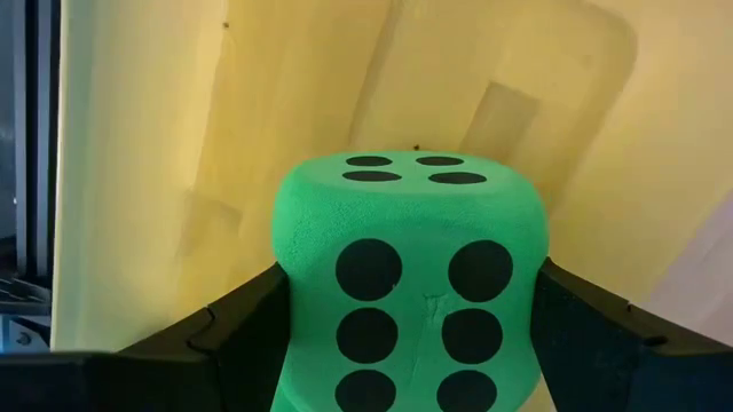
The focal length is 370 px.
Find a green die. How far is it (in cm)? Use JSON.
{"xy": [410, 228], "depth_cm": 8.6}
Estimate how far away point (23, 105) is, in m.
0.183
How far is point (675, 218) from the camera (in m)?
0.152
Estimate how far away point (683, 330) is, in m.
0.064
